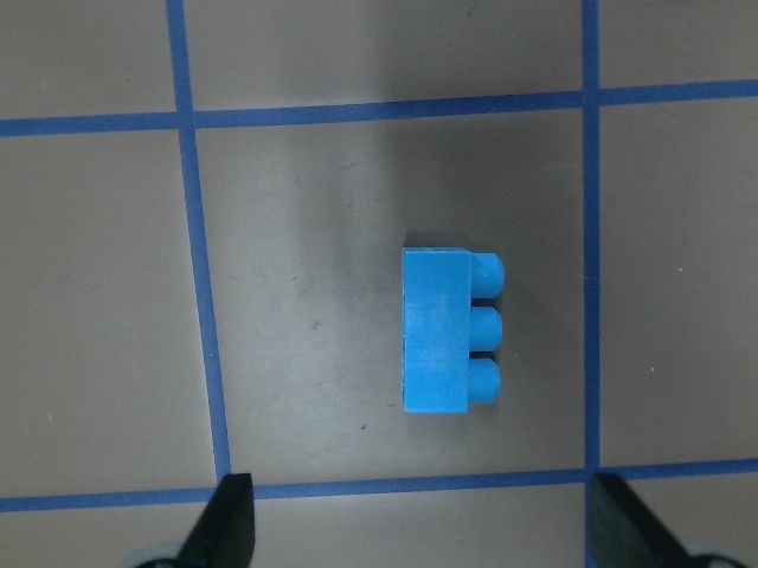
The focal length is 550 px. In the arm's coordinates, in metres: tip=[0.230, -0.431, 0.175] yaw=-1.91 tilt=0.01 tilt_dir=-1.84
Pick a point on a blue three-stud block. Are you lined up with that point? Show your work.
Blue three-stud block: pixel (445, 328)
Spot straight below the gripper: (401, 354)
Gap right in the picture ≈ 0.025 m
Gap up in the picture ≈ 0.015 m
Picture right, in the arm's axes = (cos(yaw), sin(yaw)) = (cos(-1.91), sin(-1.91)) = (-0.333, -0.943)
Picture up, in the arm's axes = (-sin(yaw), cos(yaw)) = (0.943, -0.333)
Move = gap right * picture right + gap up * picture up = 0.025 * (-0.333, -0.943) + 0.015 * (0.943, -0.333) = (0.006, -0.029) m
Target = tip + move = (0.230, -0.431) + (0.006, -0.029) = (0.236, -0.460) m
Length of the move = sqrt(0.006^2 + (-0.029)^2) = 0.030 m
Lined up (within 0.02 m)? 0.030 >= 0.02, so no
